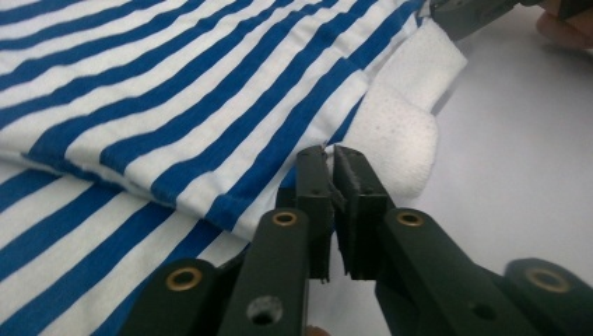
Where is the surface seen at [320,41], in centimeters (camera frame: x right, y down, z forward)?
(1.1, -5.7, 13.6)

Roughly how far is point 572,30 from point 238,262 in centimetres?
26.8

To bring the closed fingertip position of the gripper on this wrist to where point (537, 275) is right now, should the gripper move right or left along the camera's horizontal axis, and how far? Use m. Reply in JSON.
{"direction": "right", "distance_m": 0.036}

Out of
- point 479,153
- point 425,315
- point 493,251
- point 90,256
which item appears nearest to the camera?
point 425,315

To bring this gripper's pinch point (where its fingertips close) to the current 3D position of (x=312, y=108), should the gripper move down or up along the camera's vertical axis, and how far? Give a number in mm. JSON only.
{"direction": "up", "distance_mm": 23}

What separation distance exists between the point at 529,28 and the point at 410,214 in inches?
10.14

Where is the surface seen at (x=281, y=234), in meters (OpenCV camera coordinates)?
(-0.003, 0.014, 0.064)

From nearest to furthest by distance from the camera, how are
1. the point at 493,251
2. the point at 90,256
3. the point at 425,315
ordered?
the point at 425,315
the point at 90,256
the point at 493,251

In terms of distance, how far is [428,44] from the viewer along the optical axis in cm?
13.3

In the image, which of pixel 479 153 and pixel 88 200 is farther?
pixel 479 153

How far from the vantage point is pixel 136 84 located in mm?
124

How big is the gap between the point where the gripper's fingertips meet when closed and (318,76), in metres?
0.040

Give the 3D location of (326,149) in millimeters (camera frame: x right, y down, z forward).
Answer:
(10, -6, 97)

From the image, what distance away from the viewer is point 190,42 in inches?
5.61

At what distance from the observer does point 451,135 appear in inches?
6.16

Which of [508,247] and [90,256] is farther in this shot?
[508,247]

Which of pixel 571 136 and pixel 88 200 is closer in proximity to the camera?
pixel 88 200

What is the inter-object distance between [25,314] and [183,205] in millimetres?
52

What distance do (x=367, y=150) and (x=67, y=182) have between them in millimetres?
102

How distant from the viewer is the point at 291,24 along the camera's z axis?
5.54 inches

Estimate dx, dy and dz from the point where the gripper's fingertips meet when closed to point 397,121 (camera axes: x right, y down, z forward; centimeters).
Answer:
(2.3, -1.7, -1.4)

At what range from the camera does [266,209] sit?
90mm

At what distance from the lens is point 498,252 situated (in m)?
0.127

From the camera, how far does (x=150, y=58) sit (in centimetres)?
13.4

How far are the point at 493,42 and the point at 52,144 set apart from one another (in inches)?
10.28

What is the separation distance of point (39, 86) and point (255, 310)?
4.89 inches

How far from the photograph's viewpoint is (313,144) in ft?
0.320
